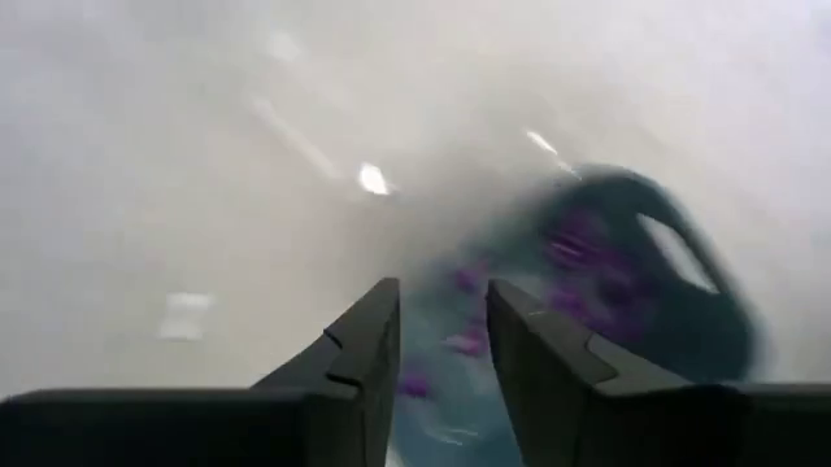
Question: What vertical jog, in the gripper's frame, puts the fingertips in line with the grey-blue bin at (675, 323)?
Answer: Go 1.6 in down.

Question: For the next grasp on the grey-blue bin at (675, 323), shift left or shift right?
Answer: Confirmed: right.

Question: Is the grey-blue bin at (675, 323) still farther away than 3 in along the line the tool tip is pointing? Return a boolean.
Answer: false

